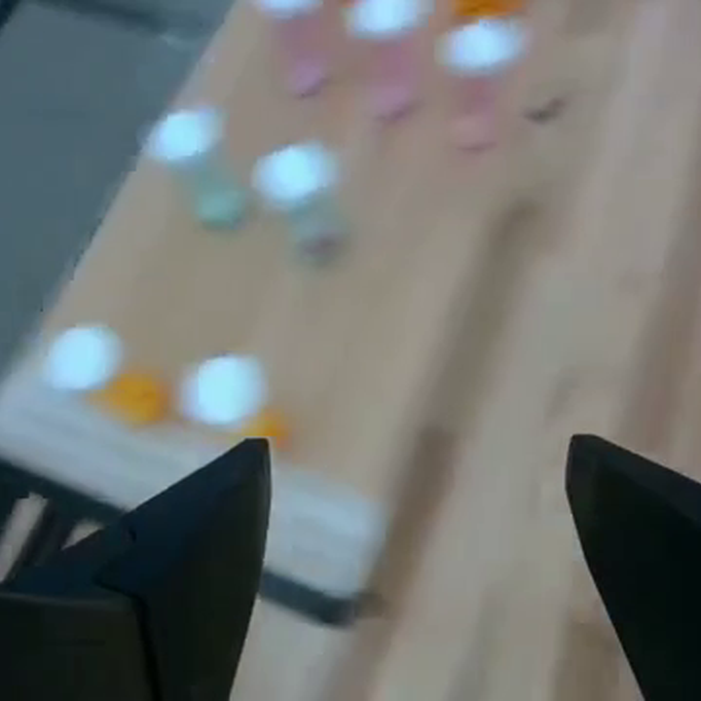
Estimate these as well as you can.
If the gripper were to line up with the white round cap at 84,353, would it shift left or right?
left

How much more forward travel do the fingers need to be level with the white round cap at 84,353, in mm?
128 millimeters more.

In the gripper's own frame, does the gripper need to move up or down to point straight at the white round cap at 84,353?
Shift down.

